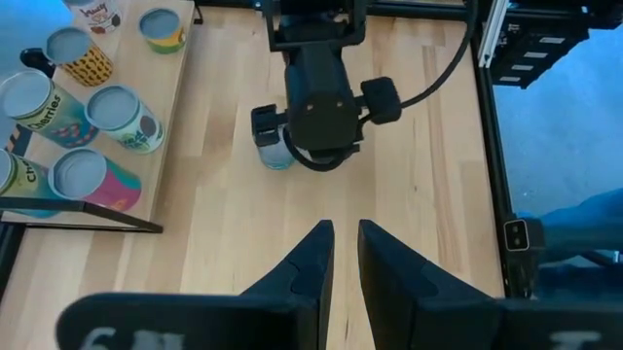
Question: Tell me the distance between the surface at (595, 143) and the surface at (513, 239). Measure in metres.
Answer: 1.531 metres

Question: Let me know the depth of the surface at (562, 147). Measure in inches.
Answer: 59.1 inches

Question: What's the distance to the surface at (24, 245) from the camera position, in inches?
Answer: 17.9 inches

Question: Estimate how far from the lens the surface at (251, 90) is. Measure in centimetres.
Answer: 55.0 centimetres

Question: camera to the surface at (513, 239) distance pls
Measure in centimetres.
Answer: 45.9 centimetres

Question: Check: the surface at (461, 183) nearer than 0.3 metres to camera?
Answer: No

